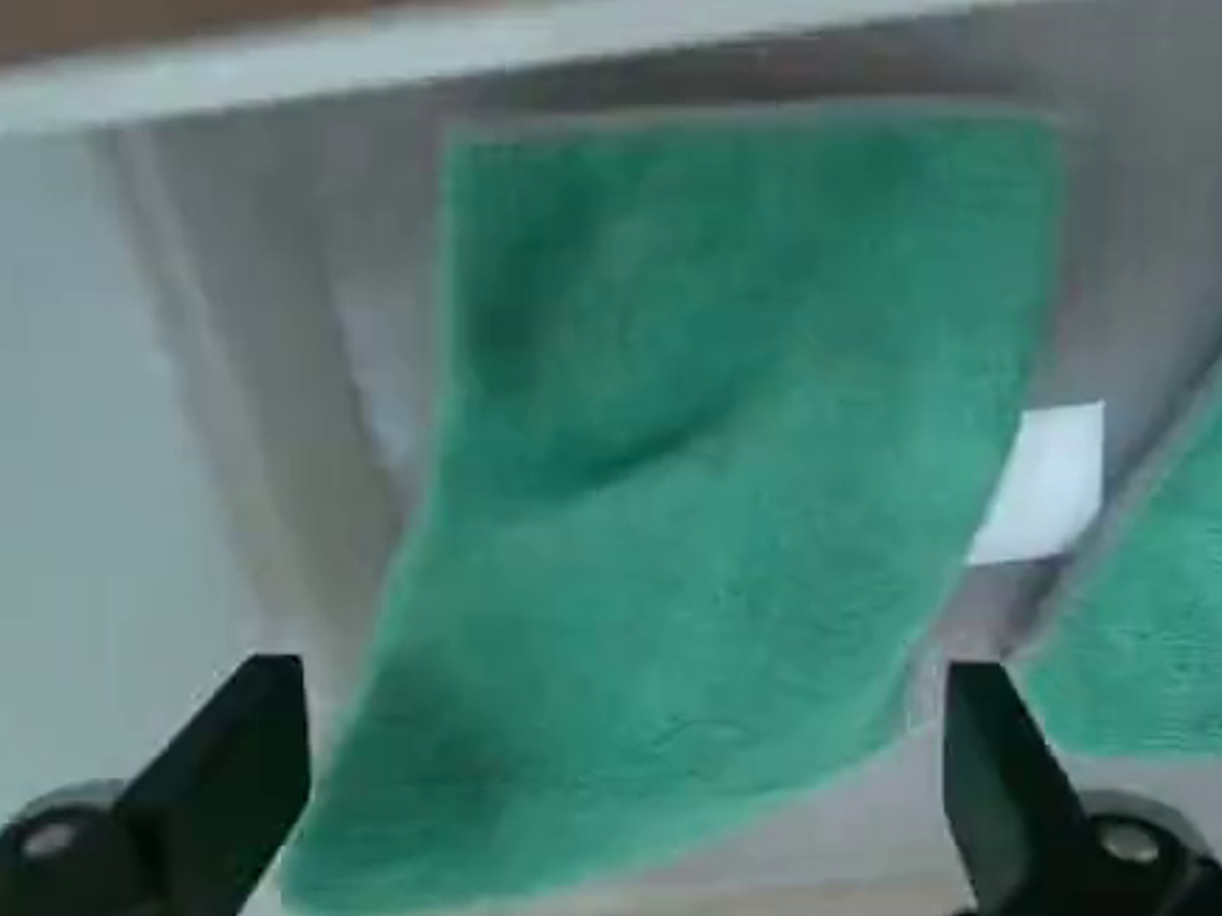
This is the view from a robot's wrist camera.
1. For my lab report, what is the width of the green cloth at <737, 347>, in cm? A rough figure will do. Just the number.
9
